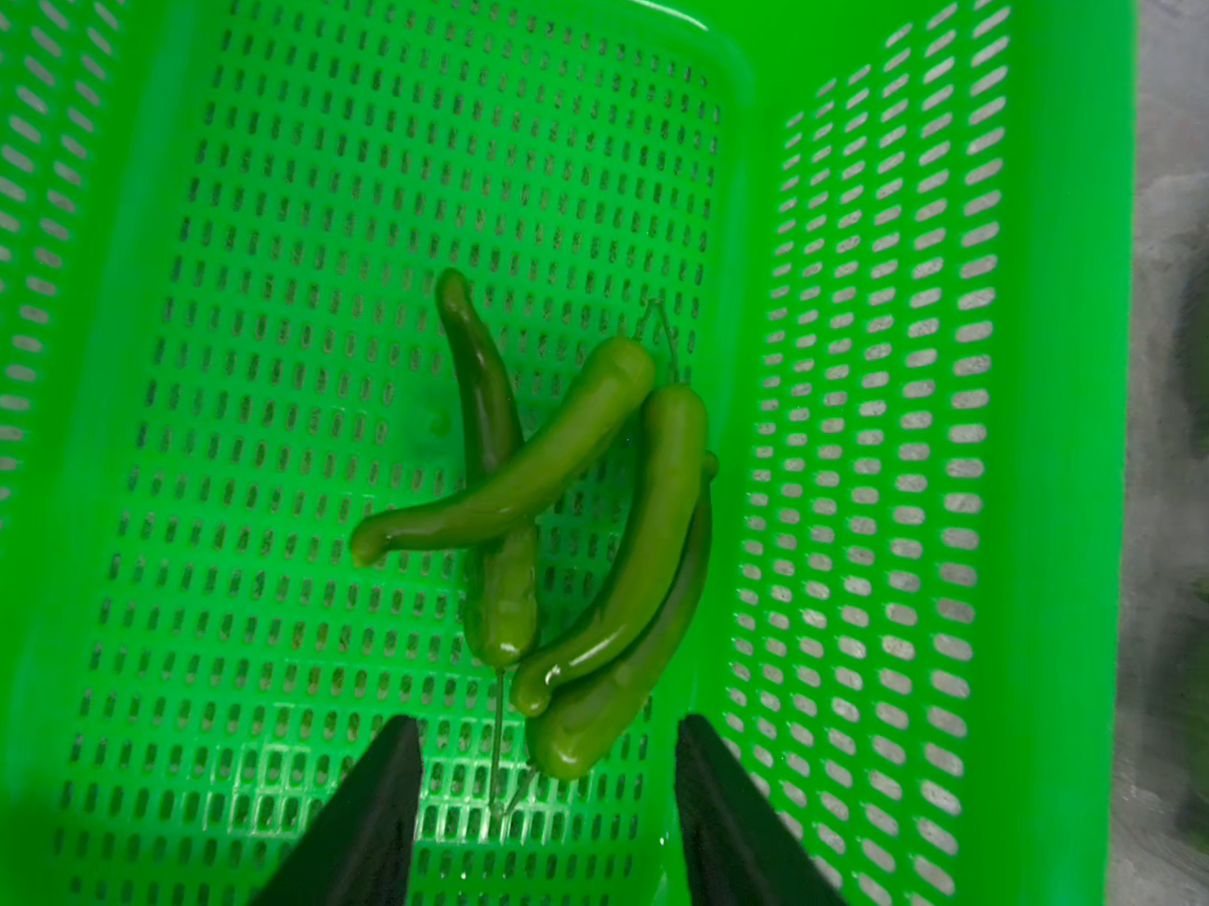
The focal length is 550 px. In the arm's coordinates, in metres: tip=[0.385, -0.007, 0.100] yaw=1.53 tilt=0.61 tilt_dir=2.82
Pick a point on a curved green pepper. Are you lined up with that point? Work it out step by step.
Curved green pepper: at (607, 628)
Going straight down, the gripper lands at: (510, 646)
Gap right in the image ≈ 0.026 m
Gap up in the image ≈ 0.004 m
Image right, in the arm's axes = (cos(yaw), sin(yaw)) = (cos(1.53), sin(1.53)) = (0.041, 0.999)
Image up, in the arm's axes = (-sin(yaw), cos(yaw)) = (-0.999, 0.041)
Move = gap right × image right + gap up × image up = 0.026 × (0.041, 0.999) + 0.004 × (-0.999, 0.041) = (-0.003, 0.026) m
Goal = tip + move = (0.385, -0.007) + (-0.003, 0.026) = (0.382, 0.019) m
Length of the move = √((-0.003)² + 0.026²) = 0.026 m
Lined up (within 0.02 m)? 0.026 ≥ 0.02, so no
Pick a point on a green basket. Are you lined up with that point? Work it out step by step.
Green basket: at (143, 157)
Going straight down, the gripper lands at: (510, 646)
Gap right in the image ≈ -0.106 m
Gap up in the image ≈ 0.129 m
Image right, in the arm's axes = (cos(yaw), sin(yaw)) = (cos(1.53), sin(1.53)) = (0.041, 0.999)
Image up, in the arm's axes = (-sin(yaw), cos(yaw)) = (-0.999, 0.041)
Move = gap right × image right + gap up × image up = -0.106 × (0.041, 0.999) + 0.129 × (-0.999, 0.041) = (-0.133, -0.101) m
Goal = tip + move = (0.385, -0.007) + (-0.133, -0.101) = (0.252, -0.108) m
Length of the move = √((-0.133)² + (-0.101)²) = 0.167 m
Lined up (within 0.02 m)? 0.167 ≥ 0.02, so no
